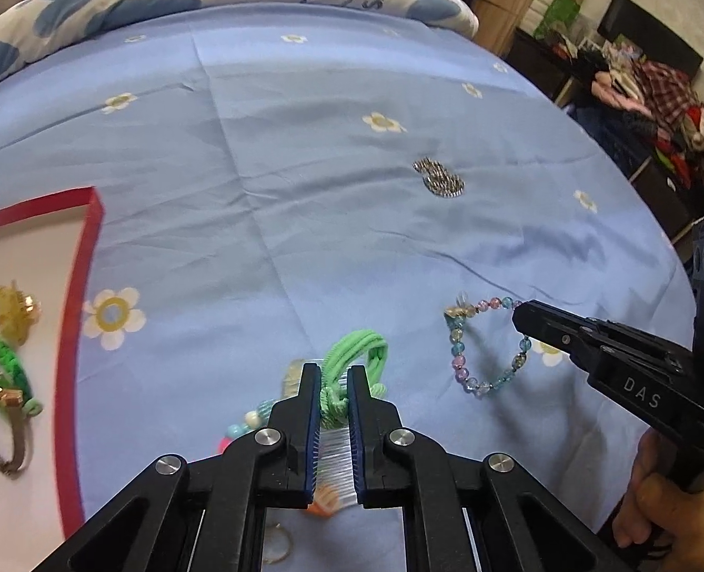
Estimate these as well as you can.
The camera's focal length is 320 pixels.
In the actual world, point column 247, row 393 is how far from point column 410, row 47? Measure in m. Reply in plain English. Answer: My estimate is 0.757 m.
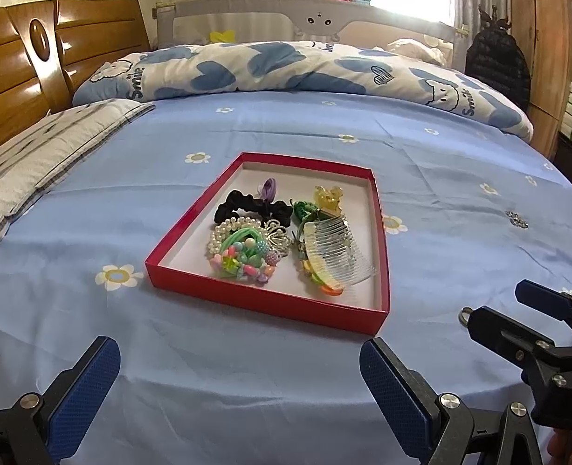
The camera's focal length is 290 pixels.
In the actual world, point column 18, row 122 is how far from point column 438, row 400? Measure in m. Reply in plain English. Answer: My estimate is 1.110 m.
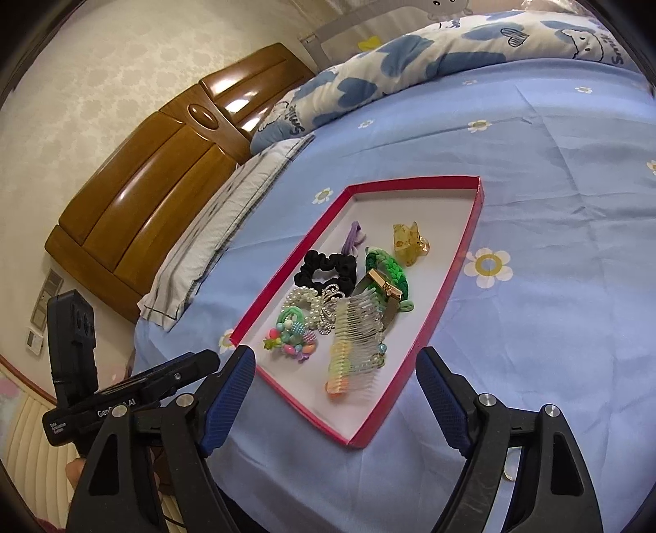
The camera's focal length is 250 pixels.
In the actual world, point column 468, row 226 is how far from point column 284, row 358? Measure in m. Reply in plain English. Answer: My estimate is 0.226 m.
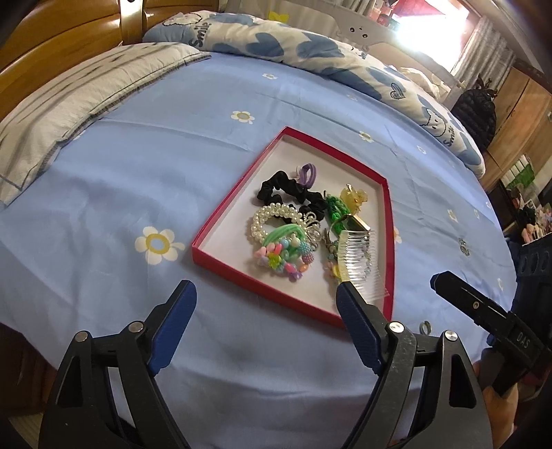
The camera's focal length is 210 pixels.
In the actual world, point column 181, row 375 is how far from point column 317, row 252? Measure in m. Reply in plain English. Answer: My estimate is 0.192 m.
